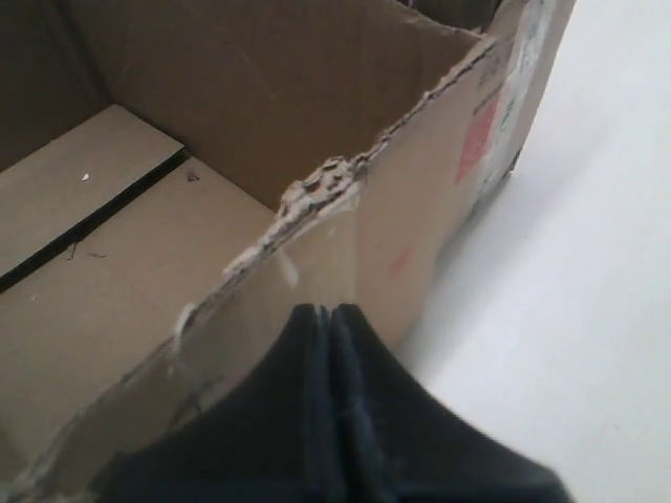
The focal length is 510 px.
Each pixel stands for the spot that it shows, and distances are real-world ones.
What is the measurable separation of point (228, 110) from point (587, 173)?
0.25 metres

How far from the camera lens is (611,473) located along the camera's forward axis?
25.7 cm

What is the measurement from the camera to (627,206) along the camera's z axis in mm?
350

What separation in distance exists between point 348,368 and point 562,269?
0.28 m

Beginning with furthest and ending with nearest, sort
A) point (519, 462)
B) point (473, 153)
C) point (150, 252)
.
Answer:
point (150, 252), point (473, 153), point (519, 462)

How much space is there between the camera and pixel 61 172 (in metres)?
0.38

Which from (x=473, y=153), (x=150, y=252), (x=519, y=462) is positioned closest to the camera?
(x=519, y=462)

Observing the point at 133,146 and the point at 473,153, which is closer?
the point at 473,153

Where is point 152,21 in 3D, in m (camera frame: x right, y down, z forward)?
(-0.107, -0.122, 0.308)

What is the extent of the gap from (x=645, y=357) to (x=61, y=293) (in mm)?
346

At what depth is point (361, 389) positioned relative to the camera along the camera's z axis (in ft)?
0.26

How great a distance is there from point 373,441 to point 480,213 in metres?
0.31

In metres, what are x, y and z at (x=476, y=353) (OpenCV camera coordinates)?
(0.081, 0.071, 0.294)

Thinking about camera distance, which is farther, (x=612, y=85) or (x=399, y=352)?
(x=612, y=85)

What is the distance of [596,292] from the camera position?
31.4cm

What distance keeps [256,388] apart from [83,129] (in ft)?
1.26

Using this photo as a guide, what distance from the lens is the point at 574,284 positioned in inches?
12.53

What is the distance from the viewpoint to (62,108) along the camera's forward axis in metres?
0.39

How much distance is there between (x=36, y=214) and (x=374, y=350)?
0.33 m

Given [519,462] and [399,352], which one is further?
[399,352]

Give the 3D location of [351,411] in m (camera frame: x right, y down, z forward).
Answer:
(0.003, 0.027, 0.075)

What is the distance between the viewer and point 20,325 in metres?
0.31

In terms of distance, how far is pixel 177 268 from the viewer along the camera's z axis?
33.1cm
